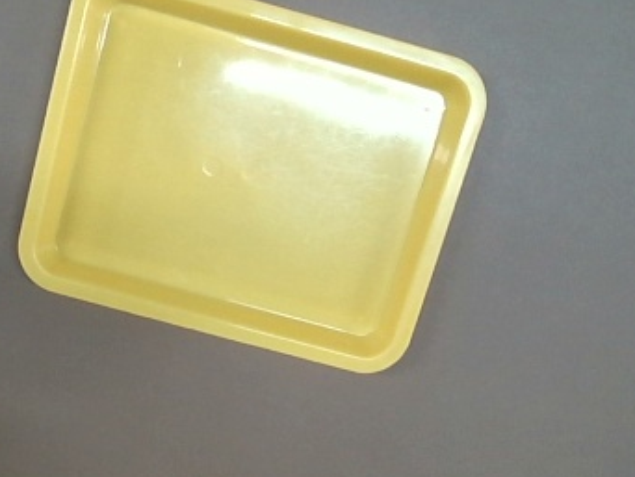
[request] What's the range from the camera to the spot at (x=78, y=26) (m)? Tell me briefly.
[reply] Looks like 0.544 meters.
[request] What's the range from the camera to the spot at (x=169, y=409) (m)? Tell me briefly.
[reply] Looks like 0.623 meters.
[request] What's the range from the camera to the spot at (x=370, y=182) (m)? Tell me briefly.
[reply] Looks like 0.612 meters.
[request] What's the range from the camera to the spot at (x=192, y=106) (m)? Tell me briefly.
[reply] Looks like 0.587 meters.
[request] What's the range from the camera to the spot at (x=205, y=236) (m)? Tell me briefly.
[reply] Looks like 0.604 meters.
